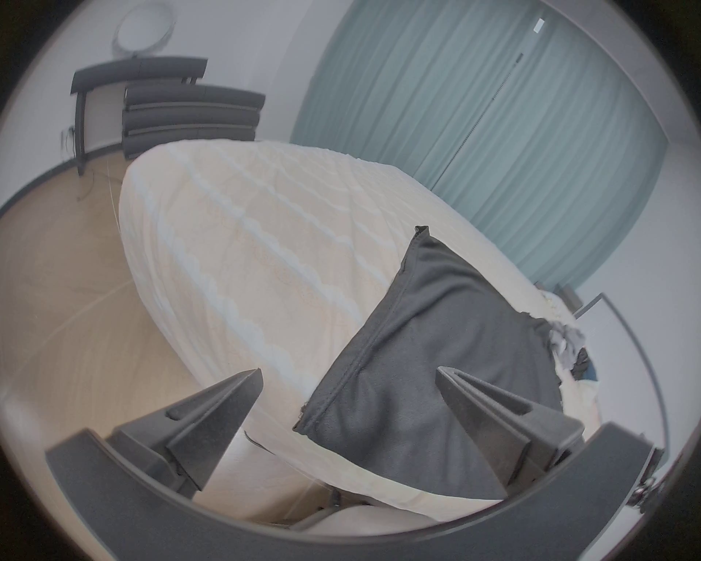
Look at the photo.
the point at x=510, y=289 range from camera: 53.4 centimeters
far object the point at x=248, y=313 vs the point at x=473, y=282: the point at x=473, y=282
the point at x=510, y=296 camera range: 48.0 centimeters
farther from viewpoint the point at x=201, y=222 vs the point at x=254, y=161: the point at x=254, y=161
